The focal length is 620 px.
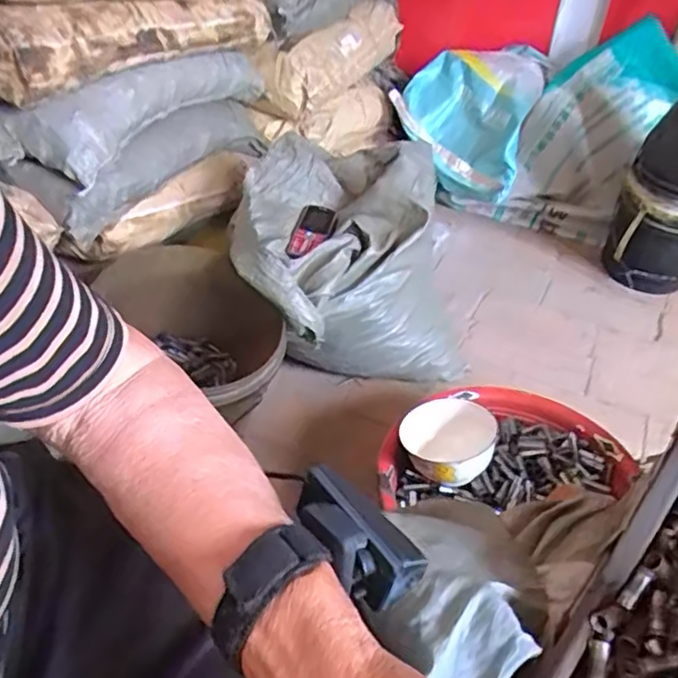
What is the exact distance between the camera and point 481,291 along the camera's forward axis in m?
1.298

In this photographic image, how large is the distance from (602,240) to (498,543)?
3.892 feet

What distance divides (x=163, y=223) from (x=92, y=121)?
21.6 cm

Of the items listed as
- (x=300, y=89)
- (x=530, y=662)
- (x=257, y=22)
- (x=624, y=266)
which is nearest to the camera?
(x=530, y=662)

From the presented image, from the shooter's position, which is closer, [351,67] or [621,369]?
[621,369]

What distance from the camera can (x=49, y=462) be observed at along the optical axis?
1.282ft

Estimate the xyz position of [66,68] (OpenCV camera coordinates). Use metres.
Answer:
(-0.348, -0.344, 0.796)

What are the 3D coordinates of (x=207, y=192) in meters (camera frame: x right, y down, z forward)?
(-0.231, -0.257, 1.097)

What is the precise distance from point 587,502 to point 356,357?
55.8 centimetres

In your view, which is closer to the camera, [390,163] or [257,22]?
[390,163]

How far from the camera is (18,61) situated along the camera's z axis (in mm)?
746

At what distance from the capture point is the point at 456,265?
4.296ft

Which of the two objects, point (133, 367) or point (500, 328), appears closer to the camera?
point (133, 367)

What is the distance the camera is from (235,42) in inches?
41.62

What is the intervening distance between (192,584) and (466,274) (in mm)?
1089

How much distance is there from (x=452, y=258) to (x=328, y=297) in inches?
20.60

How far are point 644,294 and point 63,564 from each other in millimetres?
1338

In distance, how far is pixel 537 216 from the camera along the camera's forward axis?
1.510m

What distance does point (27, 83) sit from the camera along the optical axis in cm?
76.4

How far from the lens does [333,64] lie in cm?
124.0

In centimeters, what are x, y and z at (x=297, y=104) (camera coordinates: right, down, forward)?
(-8.0, -45.8, 122.3)

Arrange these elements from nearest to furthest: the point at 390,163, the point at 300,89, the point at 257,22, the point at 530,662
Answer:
the point at 530,662 → the point at 390,163 → the point at 257,22 → the point at 300,89

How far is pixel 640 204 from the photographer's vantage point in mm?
1265
